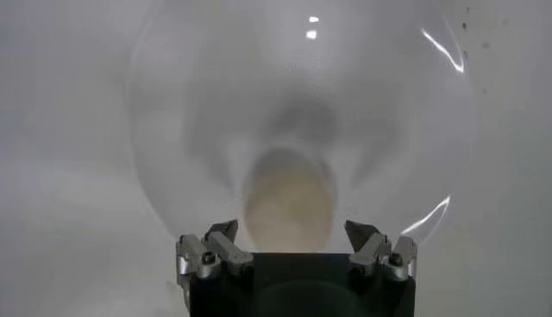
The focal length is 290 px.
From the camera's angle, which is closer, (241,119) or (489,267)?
(241,119)

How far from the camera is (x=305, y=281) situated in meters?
0.142

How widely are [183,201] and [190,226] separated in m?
0.024

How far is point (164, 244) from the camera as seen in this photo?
26.3 cm

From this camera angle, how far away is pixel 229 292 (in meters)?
0.133

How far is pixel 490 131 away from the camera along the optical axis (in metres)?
0.301

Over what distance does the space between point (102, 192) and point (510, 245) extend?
42.9 centimetres

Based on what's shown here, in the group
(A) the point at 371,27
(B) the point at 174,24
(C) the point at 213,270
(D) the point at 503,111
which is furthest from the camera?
(D) the point at 503,111

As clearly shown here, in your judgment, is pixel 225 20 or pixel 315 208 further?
pixel 315 208

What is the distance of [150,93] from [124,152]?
0.190 ft

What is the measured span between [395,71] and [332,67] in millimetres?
63

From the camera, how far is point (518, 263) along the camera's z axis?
32.4 centimetres

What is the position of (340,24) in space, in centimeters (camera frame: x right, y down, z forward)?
(5.7, -12.8, 26.6)

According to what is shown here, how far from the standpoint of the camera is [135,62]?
0.251 metres

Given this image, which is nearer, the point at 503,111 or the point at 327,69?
the point at 327,69

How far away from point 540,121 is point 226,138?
1.117 ft

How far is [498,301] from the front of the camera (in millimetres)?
322

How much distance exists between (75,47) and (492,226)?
1.468ft

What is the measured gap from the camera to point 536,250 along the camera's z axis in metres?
0.326

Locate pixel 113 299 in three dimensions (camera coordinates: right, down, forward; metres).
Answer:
(-0.152, 0.126, 0.260)

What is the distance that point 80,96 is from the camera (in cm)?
24.8

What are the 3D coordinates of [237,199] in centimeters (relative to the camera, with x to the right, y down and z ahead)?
(-3.8, 3.5, 26.5)

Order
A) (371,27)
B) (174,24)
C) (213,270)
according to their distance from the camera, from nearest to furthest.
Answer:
1. (213,270)
2. (174,24)
3. (371,27)
